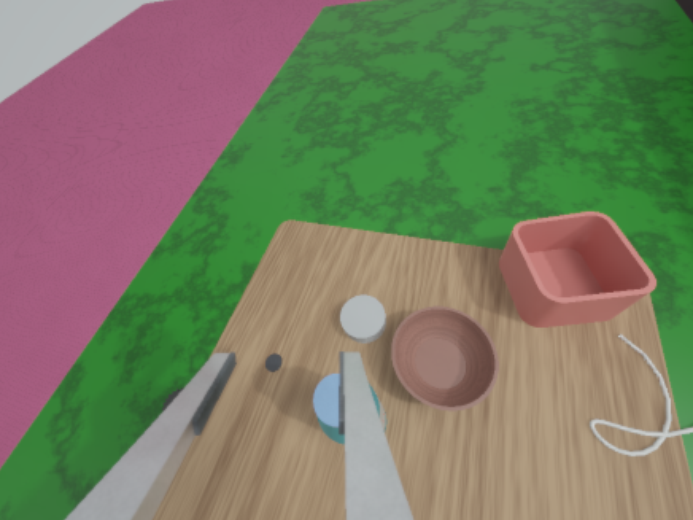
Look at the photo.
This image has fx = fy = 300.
Tell me the distance from the camera to the bin located at <572, 271>. (in meters) Just the number. 0.337
If I'm looking through this camera, how far away is the coin located at <274, 363>? (in meters) Just the number. 0.341
Between the surface at <642, 56> and the bowl located at <445, 358>, which is further from where the shot was taken? surface at <642, 56>
Depth reading at the cap located at <363, 318>? (in meters) Just the number. 0.334
Less than 0.76 meters from the camera: is that where the surface at <99, 390> is? Answer yes or no. yes
Based on this photo, what's the distance between the coin located at <274, 363> and the cap located at <363, 318>? (in meters) Just the number. 0.112
What distance is there between the bin located at <572, 271> and the bowl located at <445, 358>? (in meters) Just the number. 0.174
Estimate depth: the surface at <442, 174>. (in meters) Just the number. 0.452
